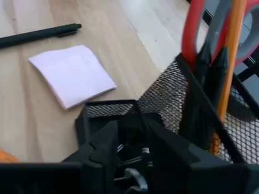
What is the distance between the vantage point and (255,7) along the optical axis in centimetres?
13.5

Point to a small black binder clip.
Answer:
[130,175]

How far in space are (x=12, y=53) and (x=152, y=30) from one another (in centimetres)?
25.6

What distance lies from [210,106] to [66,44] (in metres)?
0.183

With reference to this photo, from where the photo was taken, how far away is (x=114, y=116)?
0.580ft

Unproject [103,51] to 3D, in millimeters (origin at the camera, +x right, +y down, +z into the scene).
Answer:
(-37, -64, 243)

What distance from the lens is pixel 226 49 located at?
117 millimetres

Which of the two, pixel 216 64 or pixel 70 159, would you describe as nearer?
pixel 70 159

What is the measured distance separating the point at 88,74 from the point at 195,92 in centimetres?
12.7

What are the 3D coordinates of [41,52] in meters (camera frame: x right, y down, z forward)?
(-0.102, -0.052, 0.192)

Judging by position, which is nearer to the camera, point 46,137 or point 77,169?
point 77,169

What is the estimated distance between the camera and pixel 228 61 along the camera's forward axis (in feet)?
0.384

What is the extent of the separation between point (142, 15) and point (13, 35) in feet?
0.847

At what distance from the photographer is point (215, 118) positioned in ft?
0.349

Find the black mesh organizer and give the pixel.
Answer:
[157,105]

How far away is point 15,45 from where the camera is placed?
18.1 centimetres

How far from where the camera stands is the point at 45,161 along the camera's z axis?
13.5 cm

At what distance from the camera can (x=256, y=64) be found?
1.010 feet
